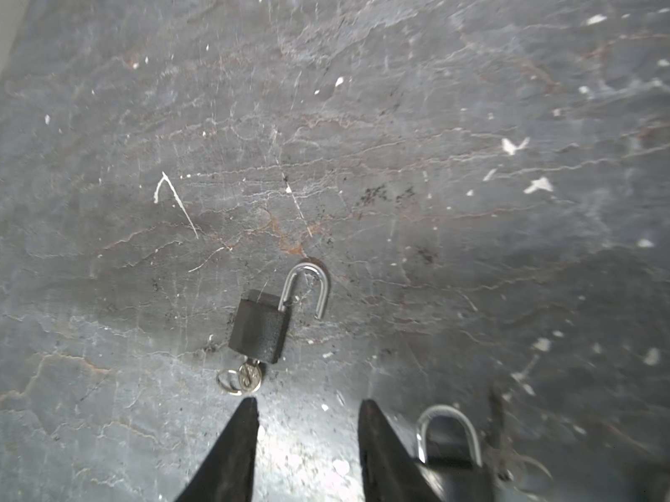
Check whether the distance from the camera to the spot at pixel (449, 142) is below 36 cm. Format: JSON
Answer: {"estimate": true}
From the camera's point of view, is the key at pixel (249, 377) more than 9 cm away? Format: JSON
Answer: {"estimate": true}
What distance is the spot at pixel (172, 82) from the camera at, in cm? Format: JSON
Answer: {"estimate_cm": 23.9}
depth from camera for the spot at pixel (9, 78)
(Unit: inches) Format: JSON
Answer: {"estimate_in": 12.7}
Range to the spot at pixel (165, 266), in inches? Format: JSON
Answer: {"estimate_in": 7.9}
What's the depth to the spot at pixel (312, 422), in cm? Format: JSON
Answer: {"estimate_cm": 15.5}
